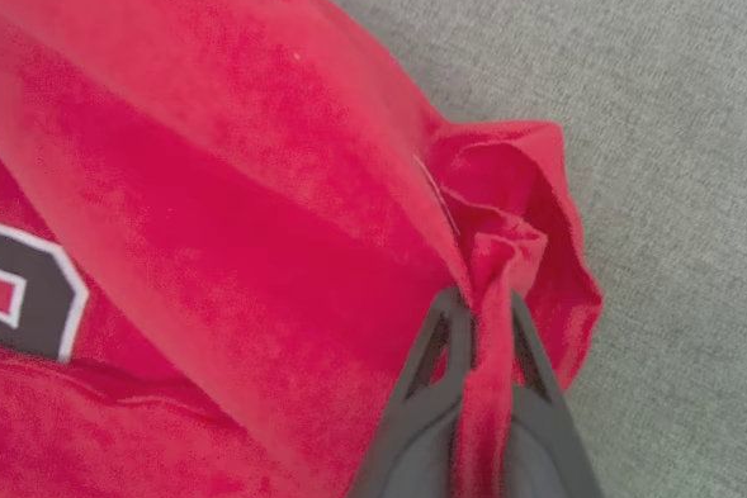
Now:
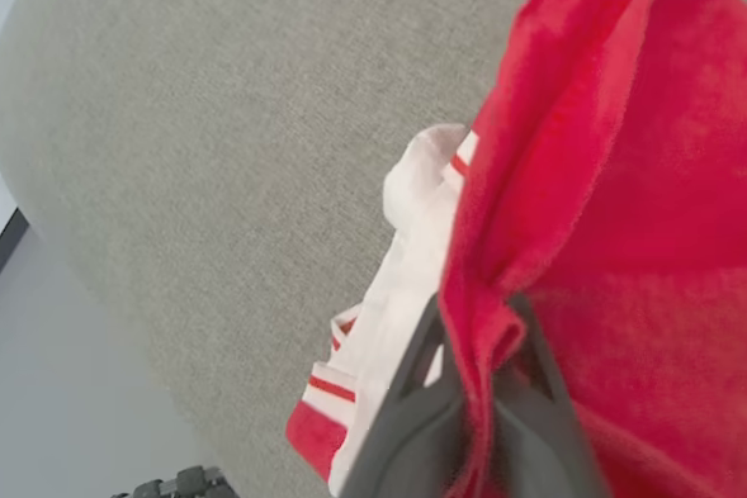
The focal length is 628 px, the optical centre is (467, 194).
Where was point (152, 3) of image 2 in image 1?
out of view
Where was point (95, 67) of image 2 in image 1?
out of view
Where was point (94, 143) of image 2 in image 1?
out of view
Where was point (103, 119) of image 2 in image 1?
out of view
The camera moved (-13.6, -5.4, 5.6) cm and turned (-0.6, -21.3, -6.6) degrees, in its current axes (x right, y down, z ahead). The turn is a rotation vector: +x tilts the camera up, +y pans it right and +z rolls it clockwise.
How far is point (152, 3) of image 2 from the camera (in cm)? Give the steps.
In image 1: out of view, so can't triangulate
Depth by eye ≈ 33.5 cm
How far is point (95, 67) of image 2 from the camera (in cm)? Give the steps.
In image 1: out of view, so can't triangulate
Depth by eye ≈ 35.0 cm
